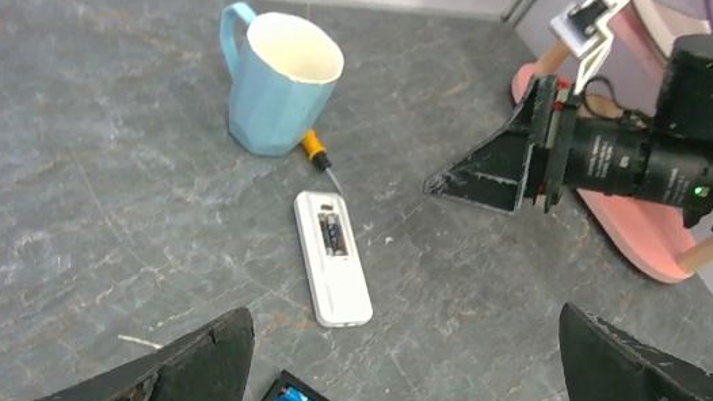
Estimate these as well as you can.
**Robot gripper fingers open to 8 centimeters: is the smaller white remote too wide to fit between them? Yes or no?**
No

**What vertical direction in the picture is the light blue mug from the smaller white remote, up or down?**
Up

